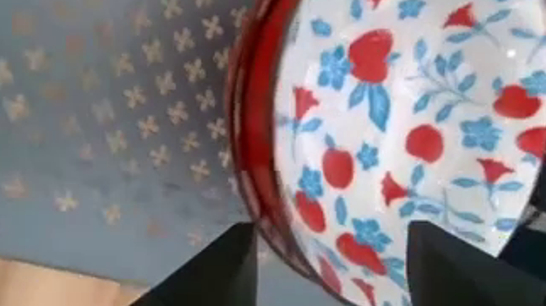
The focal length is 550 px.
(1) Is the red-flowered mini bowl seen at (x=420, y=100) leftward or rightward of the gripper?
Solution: right
